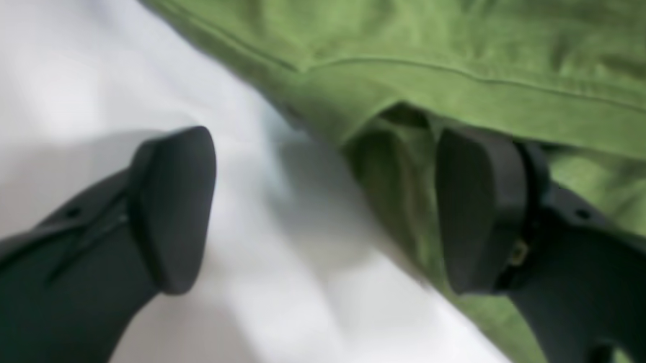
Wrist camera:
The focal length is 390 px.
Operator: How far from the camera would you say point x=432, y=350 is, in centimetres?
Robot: 12cm from the camera.
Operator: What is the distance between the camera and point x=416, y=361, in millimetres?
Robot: Roughly 123mm from the viewpoint.
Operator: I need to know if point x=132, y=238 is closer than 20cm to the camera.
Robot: Yep
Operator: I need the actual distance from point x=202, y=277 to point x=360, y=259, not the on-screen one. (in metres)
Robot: About 0.05m apart.
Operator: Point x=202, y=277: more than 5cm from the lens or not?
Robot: Yep
